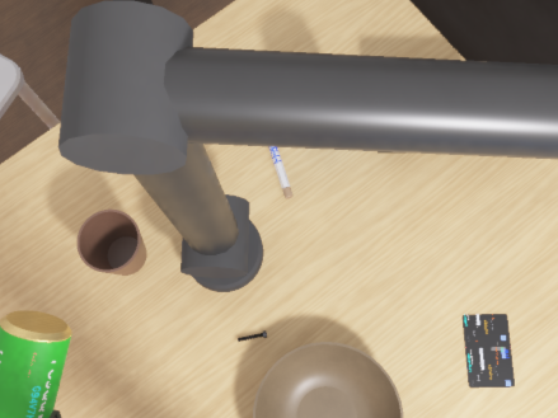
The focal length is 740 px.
| closest to lens, the surface at [552, 52] or the card near [488, 351] | the card near [488, 351] |
| depth of the surface at [516, 98] | 431 millimeters |
| depth at the surface at [79, 177] | 961 millimeters |
